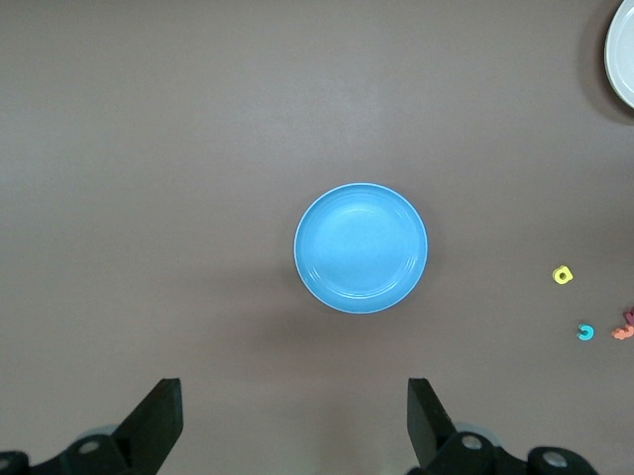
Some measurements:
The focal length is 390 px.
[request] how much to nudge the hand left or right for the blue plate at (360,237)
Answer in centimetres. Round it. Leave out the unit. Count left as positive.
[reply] -7
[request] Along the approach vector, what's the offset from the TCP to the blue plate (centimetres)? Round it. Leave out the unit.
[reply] 43
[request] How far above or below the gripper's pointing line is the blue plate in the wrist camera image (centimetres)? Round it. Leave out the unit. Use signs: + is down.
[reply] -3
